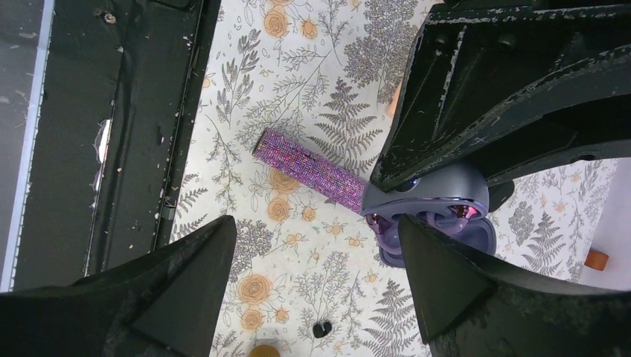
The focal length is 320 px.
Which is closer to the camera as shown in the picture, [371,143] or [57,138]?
[57,138]

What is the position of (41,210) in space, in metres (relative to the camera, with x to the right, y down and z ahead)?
(-0.277, 0.029, 0.318)

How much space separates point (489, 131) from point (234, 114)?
0.293 m

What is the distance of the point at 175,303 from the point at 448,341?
0.079 meters

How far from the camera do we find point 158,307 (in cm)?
7.9

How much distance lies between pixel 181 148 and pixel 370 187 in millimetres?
258

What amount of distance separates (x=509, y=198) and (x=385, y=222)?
0.436 metres

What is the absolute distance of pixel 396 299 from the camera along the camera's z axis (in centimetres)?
47.1

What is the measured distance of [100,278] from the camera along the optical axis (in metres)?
0.078

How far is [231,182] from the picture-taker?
37.4 centimetres

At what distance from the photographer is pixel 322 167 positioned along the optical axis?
1.198 ft

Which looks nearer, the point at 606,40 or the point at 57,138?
the point at 606,40

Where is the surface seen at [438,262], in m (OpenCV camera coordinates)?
(0.038, 0.025, 0.101)

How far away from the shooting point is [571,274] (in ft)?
1.913

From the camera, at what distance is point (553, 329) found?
0.053 metres

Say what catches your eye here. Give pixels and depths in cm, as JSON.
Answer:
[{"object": "purple glitter microphone", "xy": [309, 165], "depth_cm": 35.9}]

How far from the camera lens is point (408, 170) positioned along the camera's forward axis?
0.147 metres

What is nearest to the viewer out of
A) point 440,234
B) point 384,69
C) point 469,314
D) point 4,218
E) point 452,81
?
point 469,314
